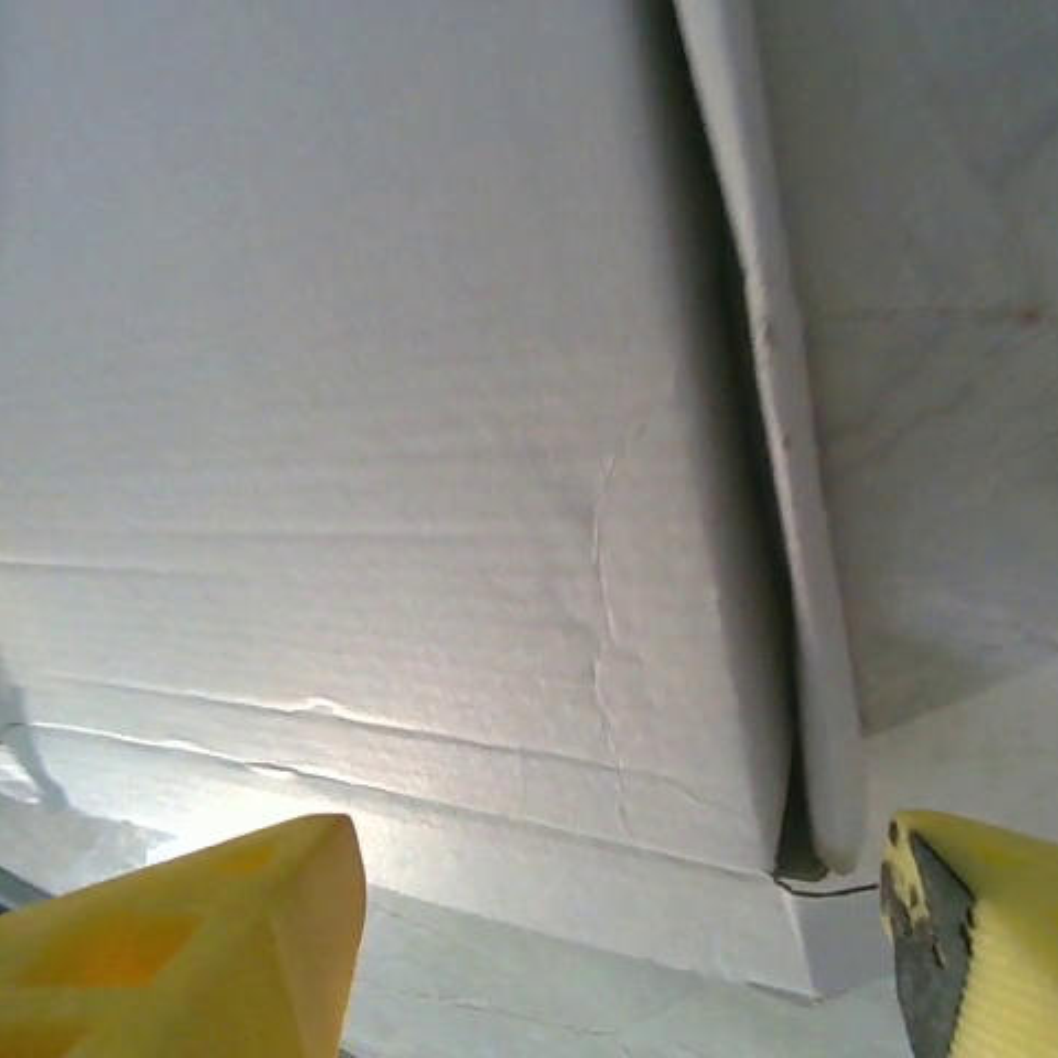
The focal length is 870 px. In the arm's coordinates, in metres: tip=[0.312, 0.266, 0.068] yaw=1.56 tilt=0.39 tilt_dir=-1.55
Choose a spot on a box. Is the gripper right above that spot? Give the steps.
Box: pixel (353, 397)
Going straight down, the gripper lands at: (707, 686)
Offset right in the picture ≈ -0.062 m
Offset up in the picture ≈ 0.031 m
Picture right, in the arm's axes = (cos(yaw), sin(yaw)) = (cos(1.56), sin(1.56)) = (0.011, 1.000)
Picture up, in the arm's axes = (-sin(yaw), cos(yaw)) = (-1.000, 0.011)
Move = offset right × picture right + offset up × picture up = -0.062 × (0.011, 1.000) + 0.031 × (-1.000, 0.011) = (-0.032, -0.062) m
Target = tip + move = (0.312, 0.266) + (-0.032, -0.062) = (0.280, 0.204) m
Distance to move = √((-0.032)² + (-0.062)²) = 0.070 m
Lined up (within 0.02 m)? 0.070 ≥ 0.02, so no
